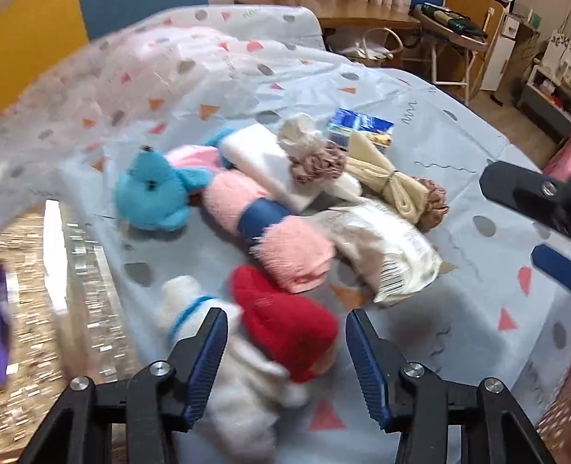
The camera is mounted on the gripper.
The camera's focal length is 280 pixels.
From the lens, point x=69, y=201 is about 263 mm away.
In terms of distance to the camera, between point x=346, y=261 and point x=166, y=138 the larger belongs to point x=166, y=138.
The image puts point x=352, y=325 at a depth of 102 mm.
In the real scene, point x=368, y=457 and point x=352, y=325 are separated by 133 mm, point to point.
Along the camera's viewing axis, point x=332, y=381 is 182 mm out.
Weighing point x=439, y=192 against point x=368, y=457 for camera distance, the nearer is point x=368, y=457.
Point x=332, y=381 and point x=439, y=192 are 191 mm apart.
